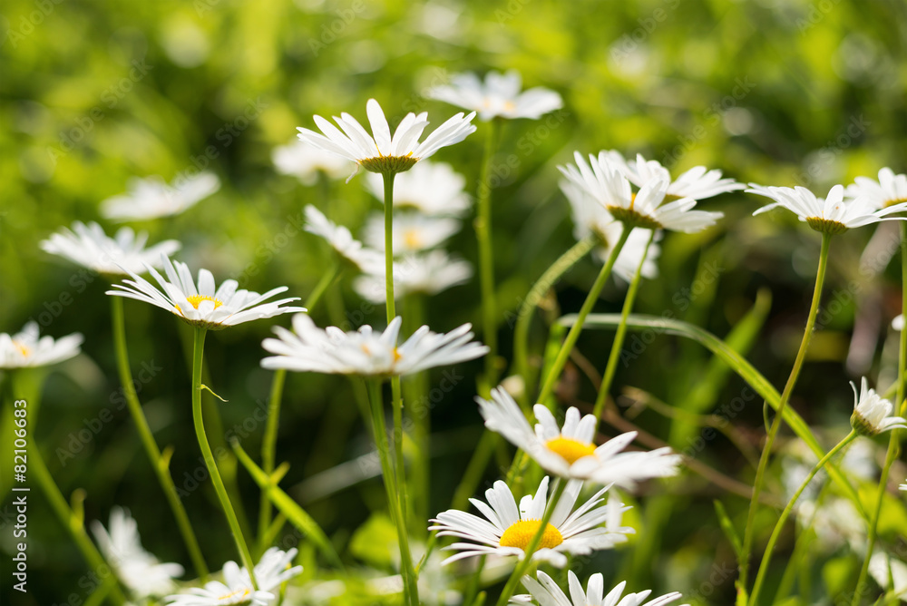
does the daisy in bloom at (366, 348) sit closer to the lens than the thin green stalk at (782, 409) does
True or false?
=> True
checking depth order, the yellow pollen disc at (527, 534) or the out-of-focus white flower at (107, 249) nearer the camera?
=> The yellow pollen disc
Distance between point (414, 189) and the yellow pollen disc at (527, 534) please
Round it.
=> 8 inches
